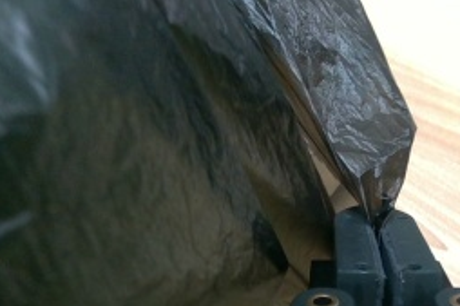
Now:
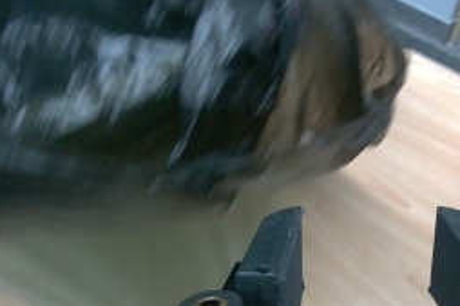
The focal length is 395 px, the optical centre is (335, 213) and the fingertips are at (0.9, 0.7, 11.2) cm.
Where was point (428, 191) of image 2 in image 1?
out of view
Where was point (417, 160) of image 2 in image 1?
[452, 168]
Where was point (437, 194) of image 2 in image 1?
out of view
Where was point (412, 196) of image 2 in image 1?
[448, 230]
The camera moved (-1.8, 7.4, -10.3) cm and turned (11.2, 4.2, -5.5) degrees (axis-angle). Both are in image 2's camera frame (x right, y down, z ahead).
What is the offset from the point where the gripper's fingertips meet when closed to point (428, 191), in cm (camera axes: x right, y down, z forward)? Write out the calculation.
Same point in image 1: out of view, so can't triangulate
Depth ≈ 33.5 cm
Right of the camera = (x - centre x) * depth / focal length = (428 - 335) * 33.5 / 395 = 7.9 cm
Down from the camera = (y - centre y) * depth / focal length = (191 - 213) * 33.5 / 395 = -1.9 cm
Offset = (right, down, depth) - fingertips = (7.9, -1.9, 33.5) - (0.9, 0.7, 11.2) = (7.0, -2.6, 22.3) cm
If I closed now, would that point be between the fingertips? no
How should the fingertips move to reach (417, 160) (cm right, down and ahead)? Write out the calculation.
Same point in image 1: (452, 168)
Lens distortion: small
Corrected for the turn = (452, 168) rotated by (-11.2, -4.2, 5.5) degrees = (421, 255)
Disparity in y = 255 - 160 = 95 px
Pixels from centre = 255 - 213 = 42 px
Depth = (focal length * move down - pixels from centre * move ahead) / disparity = (395 * 7.4 - 42 * (-10.3)) / 95 = (2923 - (-432.6)) / 95 = 3355.6 / 95 = 35.3 cm
Right of the camera = (x - centre x) * depth / focal length = (417 - 335) * 35.3 / 395 = 7.3 cm
Down from the camera = (y - centre y) * depth / focal length = (160 - 213) * 35.3 / 395 = -4.7 cm
Offset = (right, down, depth) - fingertips = (7.3, -4.7, 35.3) - (0.9, 0.7, 11.2) = (6.4, -5.4, 24.1) cm
If I closed now, would that point be between the fingertips? no
